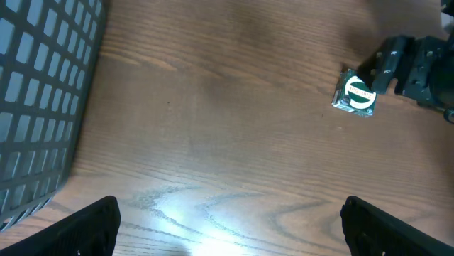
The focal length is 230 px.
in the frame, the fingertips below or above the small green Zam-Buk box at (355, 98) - below
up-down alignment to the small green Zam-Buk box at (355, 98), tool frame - 5.0 centimetres down
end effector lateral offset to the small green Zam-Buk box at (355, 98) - 20.9 centimetres right
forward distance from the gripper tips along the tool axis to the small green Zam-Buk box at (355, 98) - 29.2 centimetres
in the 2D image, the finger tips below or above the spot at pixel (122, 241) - above
